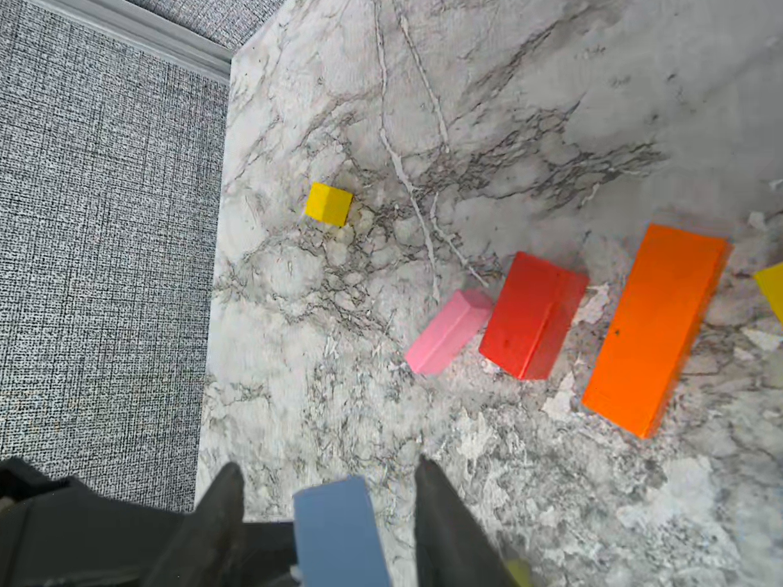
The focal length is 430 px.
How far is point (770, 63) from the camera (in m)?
0.20
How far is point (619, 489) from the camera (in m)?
0.21
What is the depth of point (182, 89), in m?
0.75
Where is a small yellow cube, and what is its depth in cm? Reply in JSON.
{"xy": [327, 204], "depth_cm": 40.4}
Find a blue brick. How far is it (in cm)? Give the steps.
Location: (338, 557)
Edges: (299, 571), (384, 557)
Size in the image = √((384 - 299)² + (571 - 557)²) = 86 px
Physical size ≈ 1.6 cm
Depth = focal length × physical size / size in the image = 430 × 1.6 / 86 = 8.0 cm
